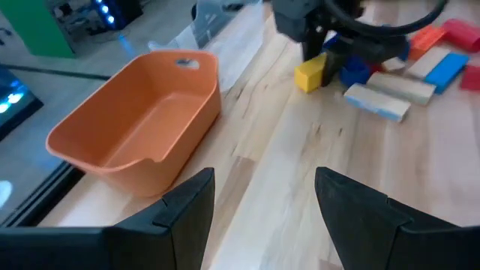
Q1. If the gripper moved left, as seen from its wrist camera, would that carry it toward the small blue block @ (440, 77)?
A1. no

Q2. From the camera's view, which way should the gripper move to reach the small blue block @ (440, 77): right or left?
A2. right

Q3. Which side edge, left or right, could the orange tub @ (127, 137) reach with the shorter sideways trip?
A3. left

